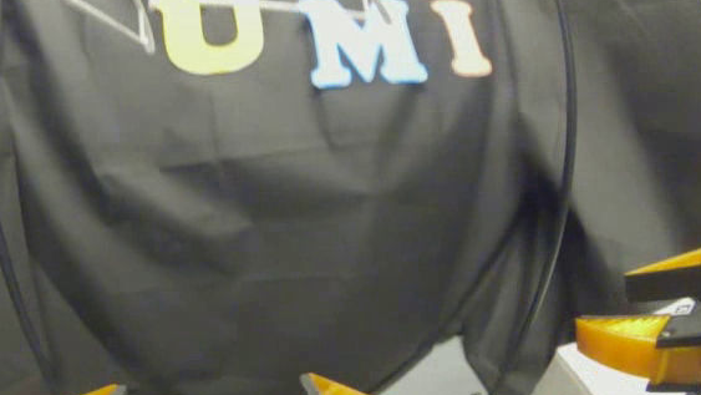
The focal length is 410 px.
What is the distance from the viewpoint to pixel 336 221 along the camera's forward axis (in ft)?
3.567

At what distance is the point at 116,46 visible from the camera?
910 millimetres

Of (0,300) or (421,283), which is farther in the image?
(421,283)

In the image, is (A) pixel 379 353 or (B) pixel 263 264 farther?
(A) pixel 379 353

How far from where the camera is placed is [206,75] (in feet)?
3.207

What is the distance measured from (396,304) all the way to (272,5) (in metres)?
1.080

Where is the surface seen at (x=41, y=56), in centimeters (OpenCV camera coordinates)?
(-82.9, -47.0, 80.3)

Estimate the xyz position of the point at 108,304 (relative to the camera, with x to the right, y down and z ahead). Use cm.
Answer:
(-65.5, 36.0, 93.3)

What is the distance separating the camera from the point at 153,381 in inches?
40.91

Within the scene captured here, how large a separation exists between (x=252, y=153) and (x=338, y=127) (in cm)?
24.6

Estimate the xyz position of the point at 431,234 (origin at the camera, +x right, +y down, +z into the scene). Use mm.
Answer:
(256, 127, 1214)

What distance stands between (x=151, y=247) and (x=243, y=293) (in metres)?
0.296

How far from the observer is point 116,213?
91.8 cm

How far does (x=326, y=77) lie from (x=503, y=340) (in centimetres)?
122.4

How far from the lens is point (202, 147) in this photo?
3.207 ft

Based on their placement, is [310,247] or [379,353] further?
[379,353]

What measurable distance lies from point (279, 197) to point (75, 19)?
865 millimetres

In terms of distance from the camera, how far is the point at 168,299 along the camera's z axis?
99.4 centimetres

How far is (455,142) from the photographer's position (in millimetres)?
1183

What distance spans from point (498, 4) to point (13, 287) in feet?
5.105

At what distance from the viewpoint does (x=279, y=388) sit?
1.152 metres
